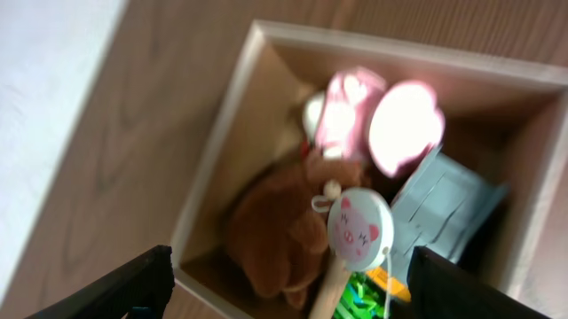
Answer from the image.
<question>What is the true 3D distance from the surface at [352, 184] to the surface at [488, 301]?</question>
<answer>5.7 inches</answer>
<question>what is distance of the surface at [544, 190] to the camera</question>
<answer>5.7 inches</answer>
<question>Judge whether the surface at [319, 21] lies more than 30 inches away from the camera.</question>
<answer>no</answer>
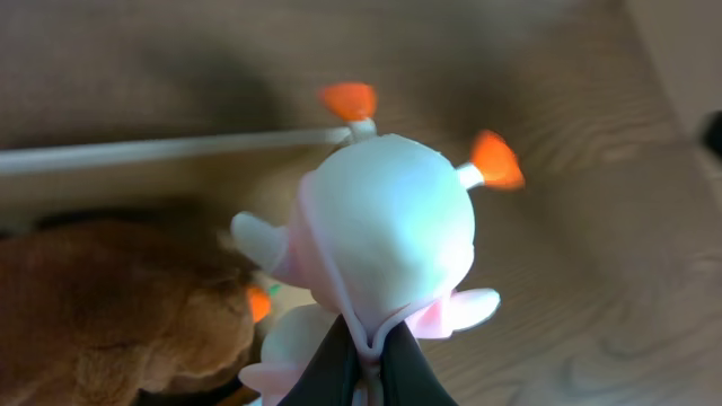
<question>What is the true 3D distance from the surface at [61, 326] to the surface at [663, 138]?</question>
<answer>29.0 inches</answer>
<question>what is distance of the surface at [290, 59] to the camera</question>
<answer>12.1 inches</answer>
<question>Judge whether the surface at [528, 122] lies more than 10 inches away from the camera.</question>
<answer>yes</answer>
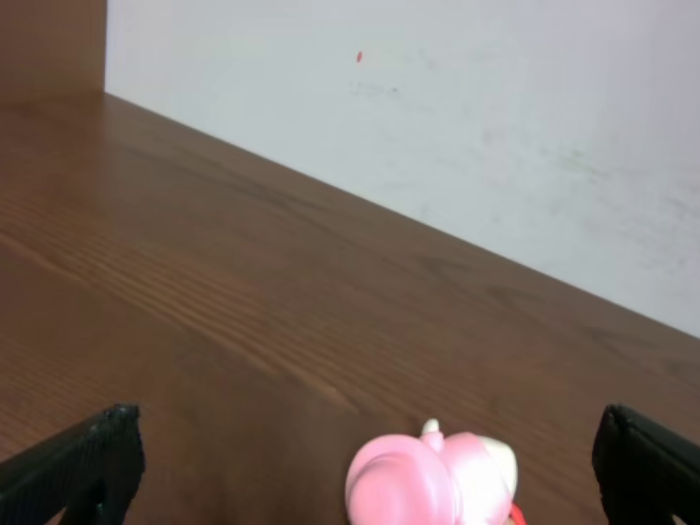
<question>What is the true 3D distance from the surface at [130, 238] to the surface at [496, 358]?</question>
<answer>13.7 inches</answer>
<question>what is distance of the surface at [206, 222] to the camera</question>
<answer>19.1 inches</answer>
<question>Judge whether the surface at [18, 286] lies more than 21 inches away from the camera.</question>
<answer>no</answer>
